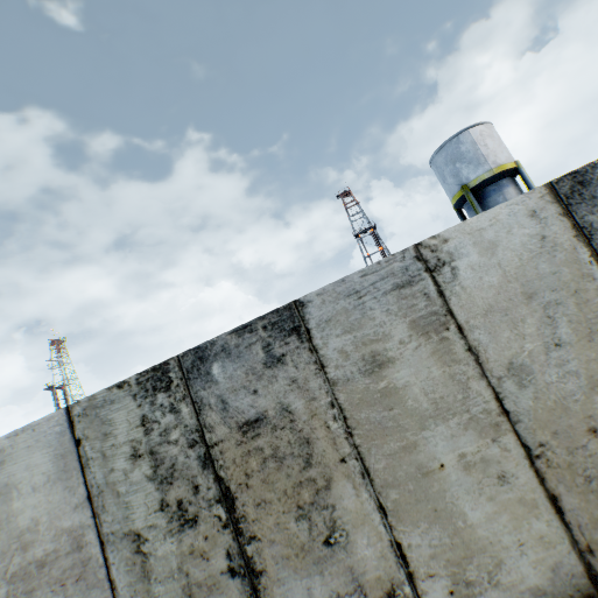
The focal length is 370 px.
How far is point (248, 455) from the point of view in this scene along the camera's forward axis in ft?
11.0

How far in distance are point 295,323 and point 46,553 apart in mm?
3114

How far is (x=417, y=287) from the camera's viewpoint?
10.5 feet

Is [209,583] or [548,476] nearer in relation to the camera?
[548,476]

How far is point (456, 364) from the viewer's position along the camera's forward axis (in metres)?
3.05

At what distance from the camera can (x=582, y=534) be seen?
2.70 meters

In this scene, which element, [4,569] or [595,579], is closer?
[595,579]

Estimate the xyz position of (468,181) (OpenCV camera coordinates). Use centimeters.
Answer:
(968, -672, 2059)

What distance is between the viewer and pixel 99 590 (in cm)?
348

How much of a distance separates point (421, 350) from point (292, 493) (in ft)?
5.34

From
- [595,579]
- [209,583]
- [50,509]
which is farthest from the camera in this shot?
[50,509]

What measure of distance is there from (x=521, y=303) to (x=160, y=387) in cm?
330

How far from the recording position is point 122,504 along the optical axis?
11.6 ft

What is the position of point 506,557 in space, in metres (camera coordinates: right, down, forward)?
(1.56, 1.94, 2.79)

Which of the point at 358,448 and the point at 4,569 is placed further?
the point at 4,569

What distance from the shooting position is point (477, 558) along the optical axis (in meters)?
2.84

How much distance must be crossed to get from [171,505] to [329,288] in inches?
93.3

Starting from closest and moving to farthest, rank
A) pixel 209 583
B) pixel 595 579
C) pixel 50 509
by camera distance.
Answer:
pixel 595 579, pixel 209 583, pixel 50 509

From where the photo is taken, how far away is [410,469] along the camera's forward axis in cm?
303

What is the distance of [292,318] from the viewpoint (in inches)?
135

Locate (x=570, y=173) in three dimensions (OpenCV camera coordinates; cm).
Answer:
(233, -108, 304)

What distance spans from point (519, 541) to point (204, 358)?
293 cm

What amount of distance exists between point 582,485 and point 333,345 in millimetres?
2134
